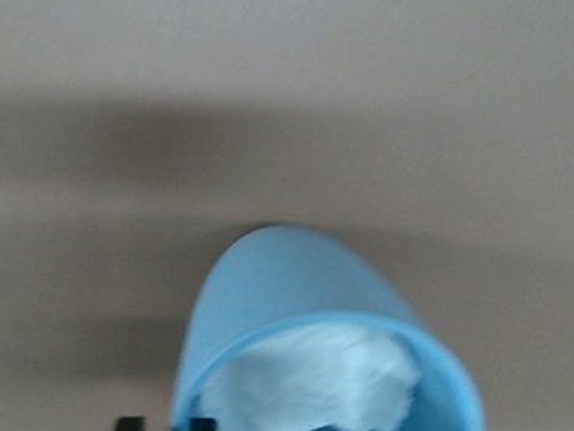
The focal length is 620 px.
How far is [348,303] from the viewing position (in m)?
0.157

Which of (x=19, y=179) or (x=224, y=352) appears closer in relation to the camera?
(x=224, y=352)

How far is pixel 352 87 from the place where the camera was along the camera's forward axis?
9.20 inches

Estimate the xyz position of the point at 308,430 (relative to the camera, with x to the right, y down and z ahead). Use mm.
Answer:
(7, 72, 208)

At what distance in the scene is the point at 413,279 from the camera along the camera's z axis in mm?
261

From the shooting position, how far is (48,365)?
25.1 centimetres

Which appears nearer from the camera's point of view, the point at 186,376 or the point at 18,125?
the point at 186,376

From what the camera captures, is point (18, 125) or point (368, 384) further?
point (18, 125)

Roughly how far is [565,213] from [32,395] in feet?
0.769

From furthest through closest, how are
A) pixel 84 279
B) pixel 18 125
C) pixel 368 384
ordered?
pixel 84 279, pixel 18 125, pixel 368 384

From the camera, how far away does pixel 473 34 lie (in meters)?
0.234

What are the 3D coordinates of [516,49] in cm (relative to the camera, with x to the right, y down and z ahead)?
(8.3, -6.1, 23.8)

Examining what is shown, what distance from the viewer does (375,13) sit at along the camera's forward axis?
22.7 cm

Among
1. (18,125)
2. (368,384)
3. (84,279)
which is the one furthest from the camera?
(84,279)

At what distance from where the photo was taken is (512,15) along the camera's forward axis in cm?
23.4

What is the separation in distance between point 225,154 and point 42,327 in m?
0.106

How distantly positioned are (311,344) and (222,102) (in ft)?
0.311

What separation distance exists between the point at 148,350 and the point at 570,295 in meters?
0.178

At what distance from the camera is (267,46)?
0.737 feet

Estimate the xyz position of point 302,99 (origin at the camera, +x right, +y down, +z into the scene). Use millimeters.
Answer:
(5, -43, 232)

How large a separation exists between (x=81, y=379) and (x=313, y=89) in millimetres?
155

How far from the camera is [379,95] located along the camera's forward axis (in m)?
0.236

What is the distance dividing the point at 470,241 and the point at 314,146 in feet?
0.249
